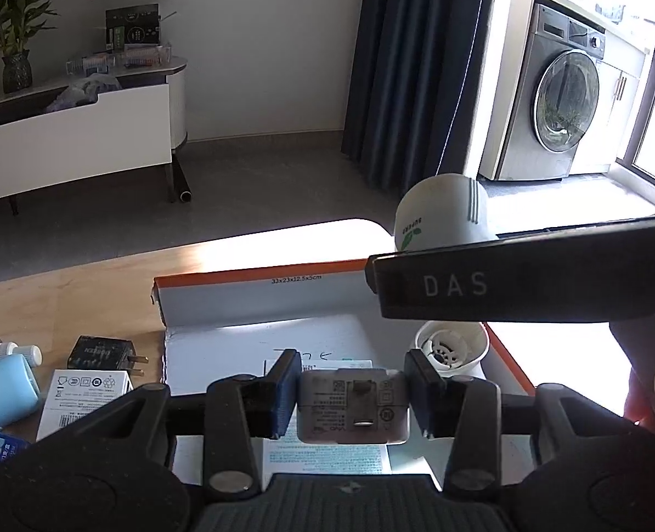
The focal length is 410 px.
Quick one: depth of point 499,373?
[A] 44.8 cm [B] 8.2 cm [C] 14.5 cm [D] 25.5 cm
D
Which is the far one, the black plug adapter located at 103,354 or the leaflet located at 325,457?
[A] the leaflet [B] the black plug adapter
B
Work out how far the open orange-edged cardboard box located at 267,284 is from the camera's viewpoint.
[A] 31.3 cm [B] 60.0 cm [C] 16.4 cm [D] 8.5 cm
A
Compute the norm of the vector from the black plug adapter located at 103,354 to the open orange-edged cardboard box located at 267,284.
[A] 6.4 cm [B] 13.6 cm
B
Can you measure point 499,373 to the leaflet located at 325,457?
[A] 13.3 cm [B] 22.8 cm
A
